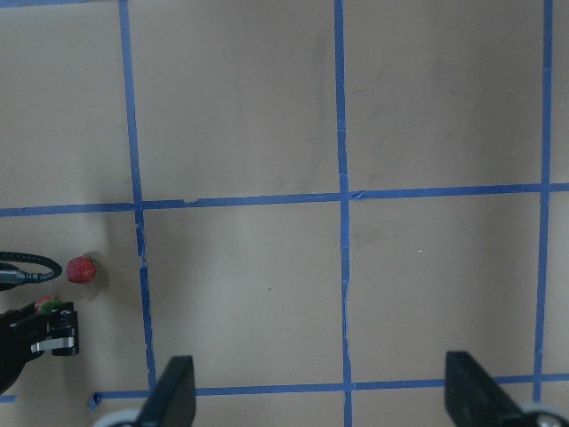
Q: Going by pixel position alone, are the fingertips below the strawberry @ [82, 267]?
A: yes
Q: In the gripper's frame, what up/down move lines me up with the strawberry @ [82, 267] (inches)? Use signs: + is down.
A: 1.3
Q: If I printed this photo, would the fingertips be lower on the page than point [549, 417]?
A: no
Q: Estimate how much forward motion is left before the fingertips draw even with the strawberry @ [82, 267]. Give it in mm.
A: 302
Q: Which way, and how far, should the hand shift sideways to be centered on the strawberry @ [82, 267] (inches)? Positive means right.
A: -9.7
